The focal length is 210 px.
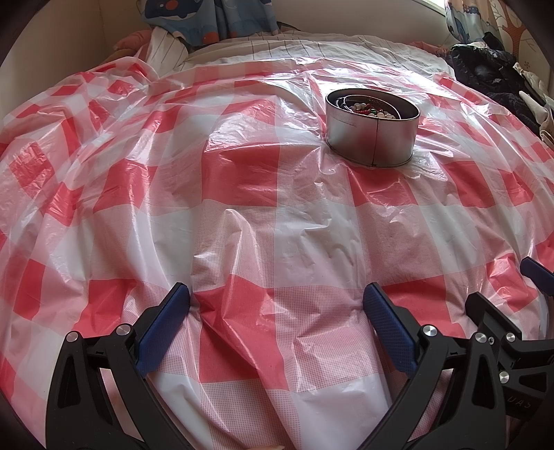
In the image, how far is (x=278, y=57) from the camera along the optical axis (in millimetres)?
491

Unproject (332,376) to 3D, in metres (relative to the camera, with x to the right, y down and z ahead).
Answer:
(0.024, 0.063, 0.071)

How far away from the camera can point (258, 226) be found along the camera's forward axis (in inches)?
4.91

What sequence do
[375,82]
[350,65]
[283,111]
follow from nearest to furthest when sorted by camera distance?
[283,111], [375,82], [350,65]

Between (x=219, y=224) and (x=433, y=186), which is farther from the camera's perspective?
(x=433, y=186)

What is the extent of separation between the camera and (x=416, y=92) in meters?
0.277

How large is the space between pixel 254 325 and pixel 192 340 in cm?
3.2

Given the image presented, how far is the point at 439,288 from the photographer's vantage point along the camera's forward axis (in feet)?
0.322

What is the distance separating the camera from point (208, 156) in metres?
0.136

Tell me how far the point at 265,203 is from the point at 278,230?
0.022 meters

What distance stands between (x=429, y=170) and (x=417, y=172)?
0.015m

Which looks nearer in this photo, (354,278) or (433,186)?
(354,278)

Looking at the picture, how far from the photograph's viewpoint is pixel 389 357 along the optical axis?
0.068 m

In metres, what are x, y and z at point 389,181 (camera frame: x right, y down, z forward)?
(0.090, -0.034, 0.148)

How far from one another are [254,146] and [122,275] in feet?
0.420

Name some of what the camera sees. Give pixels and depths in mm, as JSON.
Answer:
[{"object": "round metal tin", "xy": [372, 133], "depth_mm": 152}, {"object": "red-and-white checked plastic sheet", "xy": [242, 193], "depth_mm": 136}]

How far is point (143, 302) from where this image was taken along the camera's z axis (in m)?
0.093

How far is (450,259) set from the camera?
0.348ft
